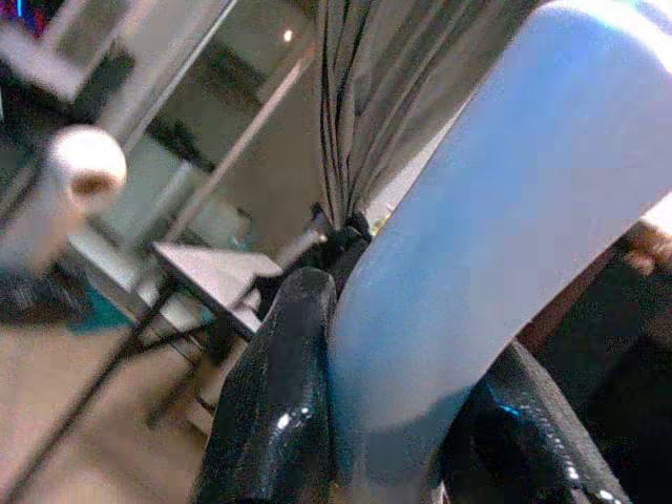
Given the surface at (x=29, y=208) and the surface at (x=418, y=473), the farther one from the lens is the surface at (x=29, y=208).
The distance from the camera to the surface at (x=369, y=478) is 2.6 in.
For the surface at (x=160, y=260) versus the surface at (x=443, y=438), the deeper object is the surface at (x=160, y=260).
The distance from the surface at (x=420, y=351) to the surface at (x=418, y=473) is 0.9 in.
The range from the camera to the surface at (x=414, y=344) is 2.3 in.
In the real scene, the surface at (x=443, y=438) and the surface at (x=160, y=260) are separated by 31.5 in, point to point.
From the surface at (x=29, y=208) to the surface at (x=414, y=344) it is 6.3 in.
